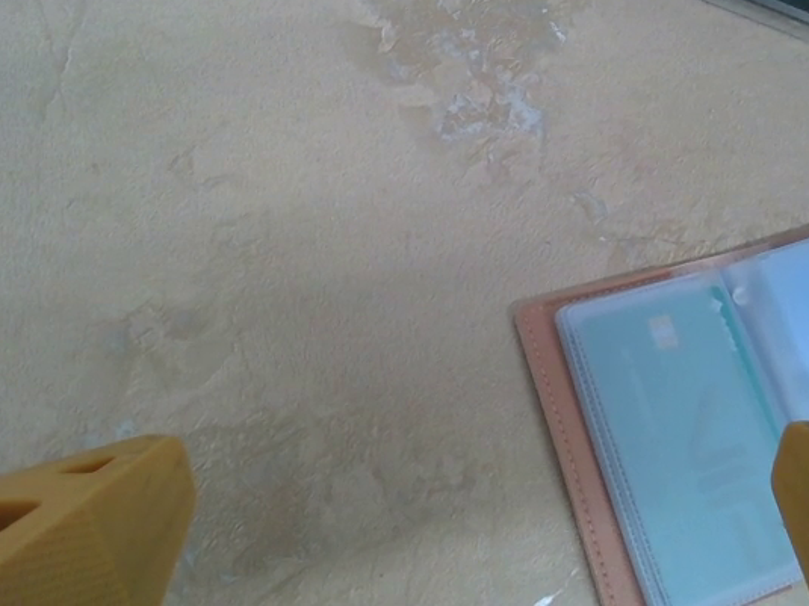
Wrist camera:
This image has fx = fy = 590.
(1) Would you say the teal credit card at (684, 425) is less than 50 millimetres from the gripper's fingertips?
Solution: no
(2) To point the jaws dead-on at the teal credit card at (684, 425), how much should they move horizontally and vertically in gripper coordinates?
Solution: right: 66 millimetres; down: 63 millimetres
